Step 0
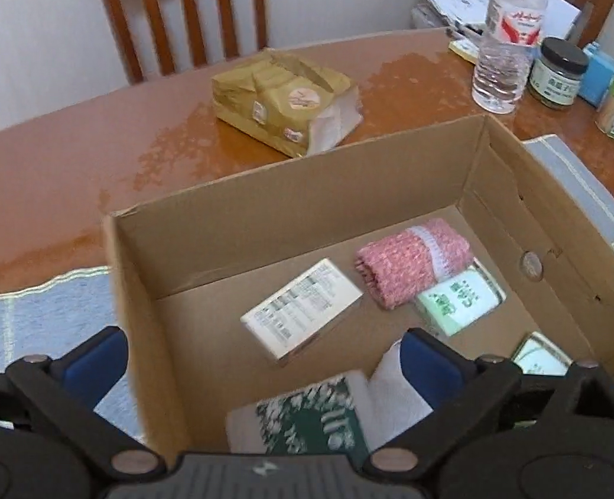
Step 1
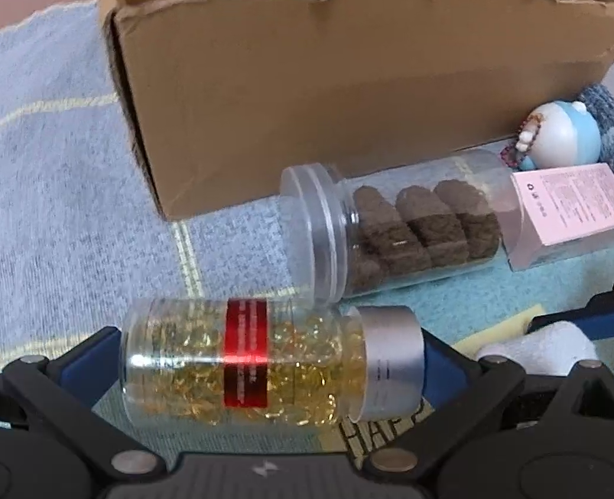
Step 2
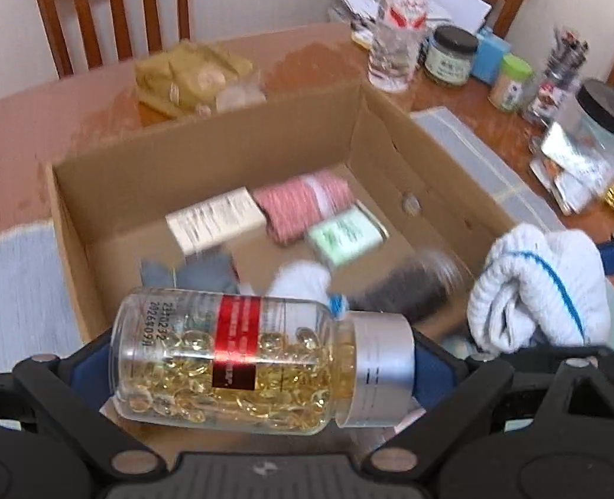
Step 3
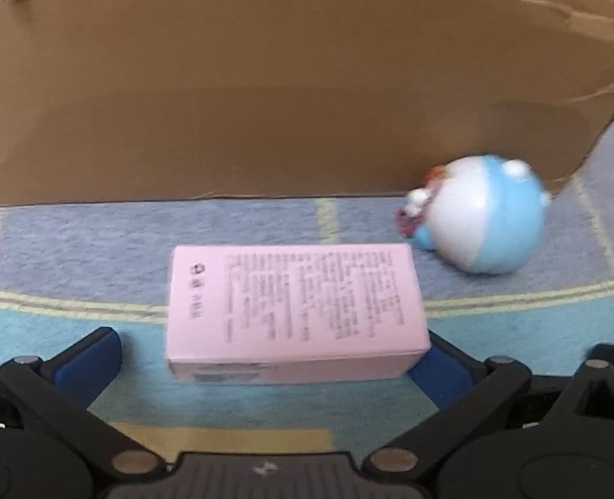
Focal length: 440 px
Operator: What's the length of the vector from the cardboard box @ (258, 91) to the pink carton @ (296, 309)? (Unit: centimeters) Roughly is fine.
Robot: about 6 centimetres
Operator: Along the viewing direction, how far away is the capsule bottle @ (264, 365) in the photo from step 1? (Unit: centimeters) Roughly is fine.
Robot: about 12 centimetres
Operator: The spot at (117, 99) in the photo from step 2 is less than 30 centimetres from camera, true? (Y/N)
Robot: N
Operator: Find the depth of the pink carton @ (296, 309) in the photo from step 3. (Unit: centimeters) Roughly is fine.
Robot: about 12 centimetres
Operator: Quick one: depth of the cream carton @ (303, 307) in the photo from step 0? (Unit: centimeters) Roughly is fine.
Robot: about 28 centimetres
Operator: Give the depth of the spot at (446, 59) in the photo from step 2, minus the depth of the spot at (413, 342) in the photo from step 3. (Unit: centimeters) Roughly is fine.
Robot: 42 centimetres
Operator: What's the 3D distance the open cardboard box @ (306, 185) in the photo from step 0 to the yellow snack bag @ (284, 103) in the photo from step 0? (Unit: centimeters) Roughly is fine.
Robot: about 13 centimetres
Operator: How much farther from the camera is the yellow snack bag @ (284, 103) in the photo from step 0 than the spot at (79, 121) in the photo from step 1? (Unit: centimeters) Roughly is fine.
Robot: 16 centimetres
